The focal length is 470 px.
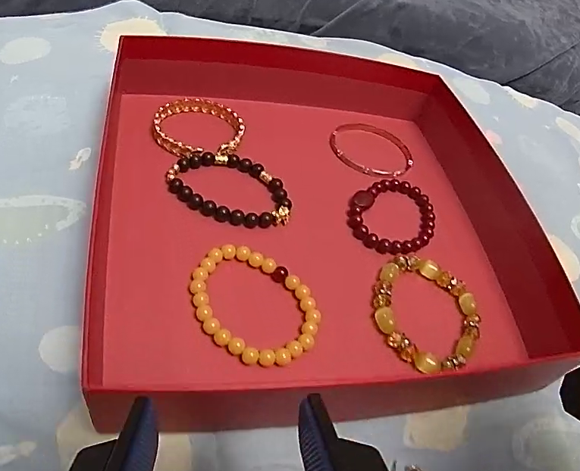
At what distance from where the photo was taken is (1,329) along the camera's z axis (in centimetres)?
17.7

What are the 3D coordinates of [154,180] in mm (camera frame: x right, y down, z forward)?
(-77, -32, 258)

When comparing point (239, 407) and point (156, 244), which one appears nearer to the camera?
point (239, 407)

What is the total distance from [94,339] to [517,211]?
24.7cm

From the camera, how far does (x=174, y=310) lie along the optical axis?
0.682ft

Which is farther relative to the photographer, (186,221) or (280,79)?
(280,79)

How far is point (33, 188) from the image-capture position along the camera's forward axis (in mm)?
234

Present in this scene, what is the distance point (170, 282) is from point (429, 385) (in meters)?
0.127

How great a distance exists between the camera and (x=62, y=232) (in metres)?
0.220

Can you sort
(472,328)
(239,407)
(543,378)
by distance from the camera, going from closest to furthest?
(239,407) → (543,378) → (472,328)

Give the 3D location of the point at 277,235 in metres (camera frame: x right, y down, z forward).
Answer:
(-0.007, 0.000, 0.255)

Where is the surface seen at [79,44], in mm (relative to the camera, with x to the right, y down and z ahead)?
(-172, -168, 346)

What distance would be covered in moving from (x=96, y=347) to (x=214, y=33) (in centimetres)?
33.3

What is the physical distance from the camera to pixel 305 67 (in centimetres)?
32.2

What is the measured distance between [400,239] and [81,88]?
0.802 ft

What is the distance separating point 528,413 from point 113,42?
16.07 inches

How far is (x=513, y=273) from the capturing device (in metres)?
0.268

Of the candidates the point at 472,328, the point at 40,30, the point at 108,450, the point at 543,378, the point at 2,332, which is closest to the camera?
the point at 108,450

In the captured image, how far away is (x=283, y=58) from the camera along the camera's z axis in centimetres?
31.4

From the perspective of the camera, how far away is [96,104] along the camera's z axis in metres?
0.295

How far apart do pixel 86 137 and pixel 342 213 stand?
16.6 centimetres

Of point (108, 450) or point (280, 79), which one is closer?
point (108, 450)

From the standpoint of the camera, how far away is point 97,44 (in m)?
0.351
